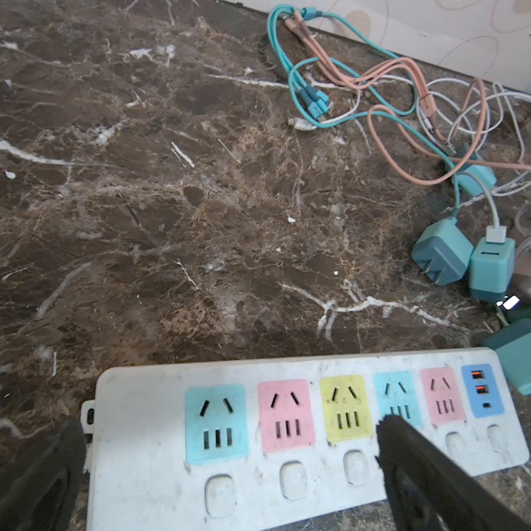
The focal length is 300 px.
Should a gripper that must stay clear of the teal plug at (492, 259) avoid moving left from the multicoloured power strip, as seen by the camera? -> No
To slide the teal plug until it touches the multicoloured power strip, which way, right or left, must the teal plug be pushed as seen in the image? -> Left
In OpenGL-style texture coordinates with v = 0 at the bottom of the image, which has the smaller v, the teal plug or the multicoloured power strip? -> The multicoloured power strip
If the screen darkens row by row starting at the bottom, which of the teal plug or the multicoloured power strip goes dark first? -> The multicoloured power strip
